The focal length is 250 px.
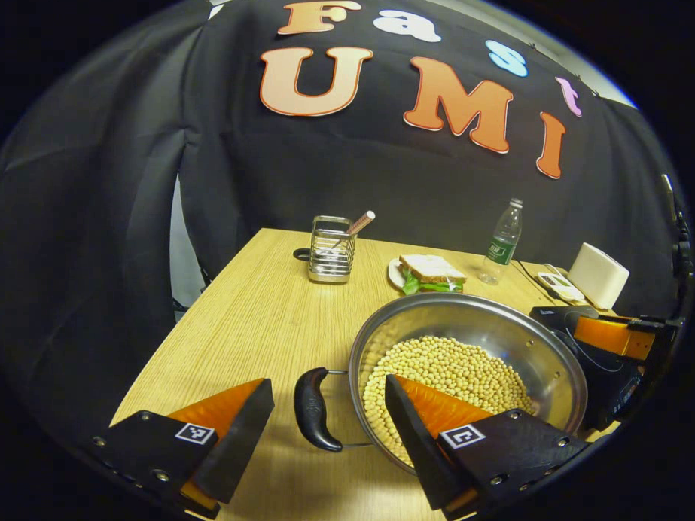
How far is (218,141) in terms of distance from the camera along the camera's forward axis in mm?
581

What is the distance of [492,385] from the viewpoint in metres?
0.209

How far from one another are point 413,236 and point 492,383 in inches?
23.10

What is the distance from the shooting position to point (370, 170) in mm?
636

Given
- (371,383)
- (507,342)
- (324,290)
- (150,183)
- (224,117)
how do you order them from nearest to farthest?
(371,383), (507,342), (324,290), (150,183), (224,117)

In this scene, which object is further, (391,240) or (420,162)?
(391,240)

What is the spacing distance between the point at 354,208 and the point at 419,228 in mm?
216

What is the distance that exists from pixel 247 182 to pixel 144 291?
1.570 feet

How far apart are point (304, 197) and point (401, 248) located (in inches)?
12.85

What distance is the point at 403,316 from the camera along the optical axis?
0.832 ft

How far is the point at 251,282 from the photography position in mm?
350

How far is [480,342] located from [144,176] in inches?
31.56

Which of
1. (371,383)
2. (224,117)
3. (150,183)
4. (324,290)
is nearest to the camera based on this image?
(371,383)

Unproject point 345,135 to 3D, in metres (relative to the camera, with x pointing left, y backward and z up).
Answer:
(-0.002, -0.583, 0.391)

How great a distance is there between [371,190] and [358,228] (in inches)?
14.55

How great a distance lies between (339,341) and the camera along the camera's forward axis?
0.276 meters

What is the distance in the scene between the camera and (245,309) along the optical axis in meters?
0.291

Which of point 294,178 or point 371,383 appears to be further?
point 294,178

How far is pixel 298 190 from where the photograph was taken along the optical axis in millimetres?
673

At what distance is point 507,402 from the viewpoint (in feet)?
0.599

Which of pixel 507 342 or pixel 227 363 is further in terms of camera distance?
pixel 507 342

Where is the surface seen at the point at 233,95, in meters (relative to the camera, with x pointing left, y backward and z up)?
(0.334, -0.503, 0.579)

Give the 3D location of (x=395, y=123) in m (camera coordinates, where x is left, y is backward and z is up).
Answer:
(-0.141, -0.559, 0.433)
